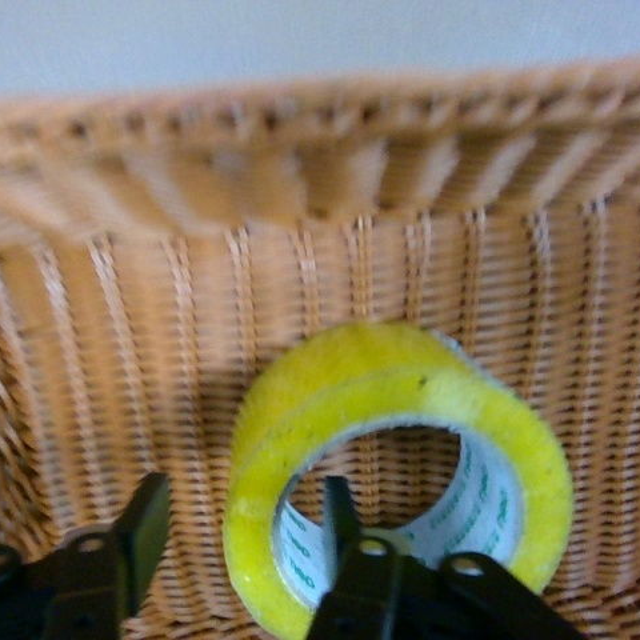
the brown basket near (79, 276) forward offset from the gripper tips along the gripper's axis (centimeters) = 3.2
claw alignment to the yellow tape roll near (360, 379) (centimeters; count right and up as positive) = [+3.5, +4.7]
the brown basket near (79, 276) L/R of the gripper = left
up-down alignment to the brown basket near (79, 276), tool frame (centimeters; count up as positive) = +7.8
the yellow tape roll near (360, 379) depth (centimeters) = 15.3
